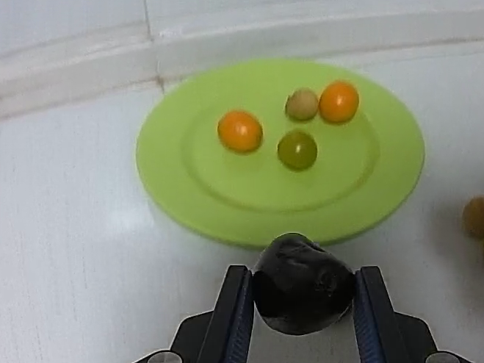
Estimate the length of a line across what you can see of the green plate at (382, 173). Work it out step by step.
Real size ≈ 21.9 cm
Edge pixels: (134, 160), (425, 145)
Size in the image = √((425 - 134)² + (160 - 145)²) = 291 px
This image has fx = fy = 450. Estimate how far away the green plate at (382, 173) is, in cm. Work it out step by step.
Depth = focal length · real size / size in the image = 450 · 21.9 / 291 = 33.9 cm
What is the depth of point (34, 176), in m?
0.33
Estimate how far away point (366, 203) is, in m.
0.30
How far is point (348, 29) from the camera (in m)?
0.47
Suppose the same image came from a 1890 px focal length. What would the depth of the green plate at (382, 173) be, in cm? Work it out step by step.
Depth = focal length · real size / size in the image = 1890 · 21.9 / 291 = 142.2 cm
